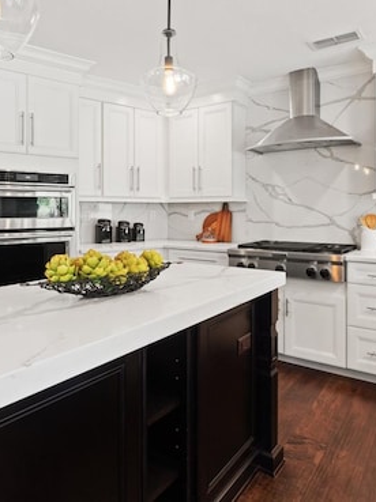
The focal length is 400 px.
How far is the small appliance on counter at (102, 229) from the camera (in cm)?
423.0
